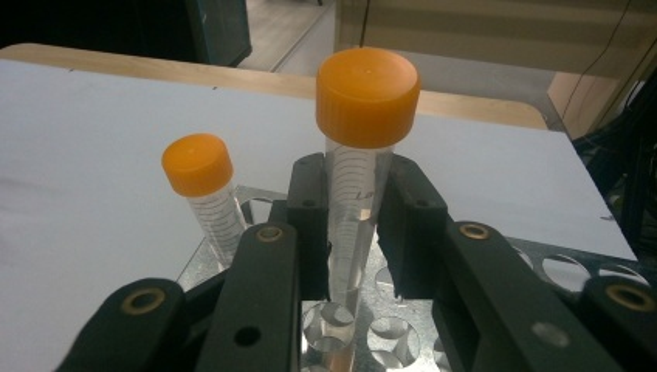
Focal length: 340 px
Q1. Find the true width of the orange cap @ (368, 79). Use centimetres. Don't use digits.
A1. Two centimetres.

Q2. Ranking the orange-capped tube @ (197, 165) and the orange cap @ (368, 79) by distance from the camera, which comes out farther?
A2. The orange-capped tube.

